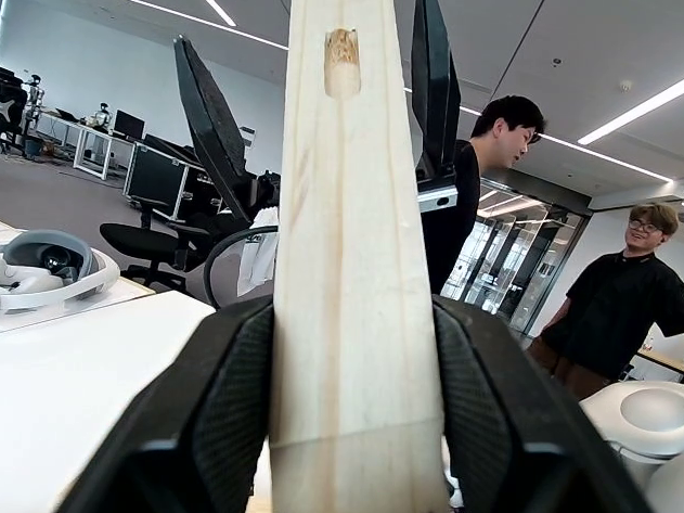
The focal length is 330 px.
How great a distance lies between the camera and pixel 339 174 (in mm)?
99

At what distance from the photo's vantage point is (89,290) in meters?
0.666

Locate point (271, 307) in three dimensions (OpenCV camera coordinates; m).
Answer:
(-0.018, 0.013, 0.083)

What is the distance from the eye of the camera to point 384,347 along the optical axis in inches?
2.99

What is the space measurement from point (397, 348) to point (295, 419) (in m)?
0.028

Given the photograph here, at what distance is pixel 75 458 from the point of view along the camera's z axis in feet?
1.140

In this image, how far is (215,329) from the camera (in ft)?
0.230

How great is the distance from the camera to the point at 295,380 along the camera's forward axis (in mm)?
74

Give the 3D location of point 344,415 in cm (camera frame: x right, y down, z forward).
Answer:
(0.0, 3.5, 7.0)

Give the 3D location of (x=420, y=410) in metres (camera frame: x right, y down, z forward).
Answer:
(0.017, 0.034, 0.070)

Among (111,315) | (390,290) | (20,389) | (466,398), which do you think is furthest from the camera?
(111,315)

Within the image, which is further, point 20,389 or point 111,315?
point 111,315

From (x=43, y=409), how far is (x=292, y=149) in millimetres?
503

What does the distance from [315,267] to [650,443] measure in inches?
12.27

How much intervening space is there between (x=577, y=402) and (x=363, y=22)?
0.135 m

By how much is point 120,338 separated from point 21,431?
0.758ft

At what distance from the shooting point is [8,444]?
0.334m

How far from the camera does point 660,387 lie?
25.5cm

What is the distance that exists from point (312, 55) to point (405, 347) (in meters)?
0.103

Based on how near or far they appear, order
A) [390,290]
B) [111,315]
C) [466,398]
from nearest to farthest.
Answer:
1. [466,398]
2. [390,290]
3. [111,315]

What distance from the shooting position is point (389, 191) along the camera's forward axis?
0.317 feet

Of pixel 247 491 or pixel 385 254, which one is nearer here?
pixel 247 491

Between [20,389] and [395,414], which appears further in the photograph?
[20,389]
